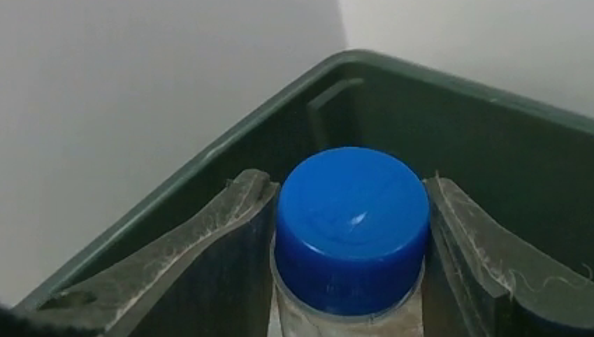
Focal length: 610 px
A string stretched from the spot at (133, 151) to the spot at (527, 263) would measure 38.5 cm.
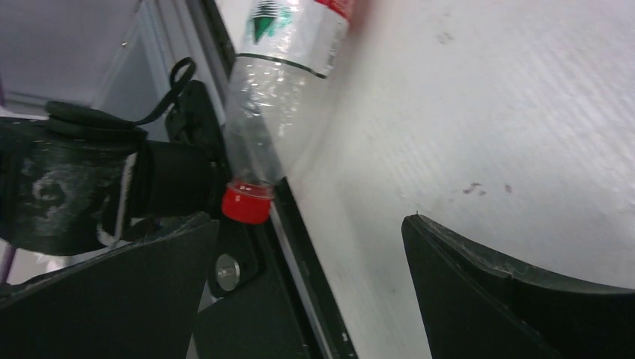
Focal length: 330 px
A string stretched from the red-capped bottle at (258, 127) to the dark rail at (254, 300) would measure 13.9 cm.
